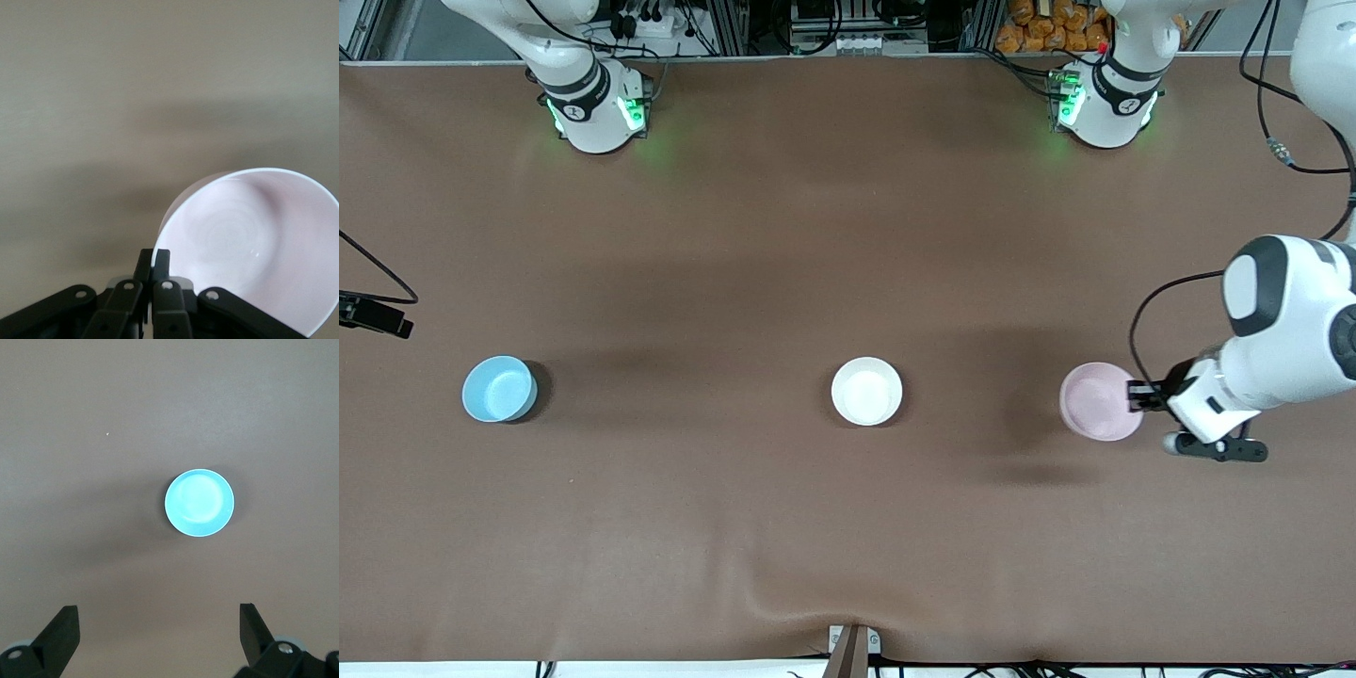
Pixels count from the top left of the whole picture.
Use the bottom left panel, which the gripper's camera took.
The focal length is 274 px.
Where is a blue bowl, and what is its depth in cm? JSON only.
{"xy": [199, 503], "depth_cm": 51.7}
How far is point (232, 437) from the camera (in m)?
0.494
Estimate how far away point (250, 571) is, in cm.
55.0
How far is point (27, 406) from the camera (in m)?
0.481
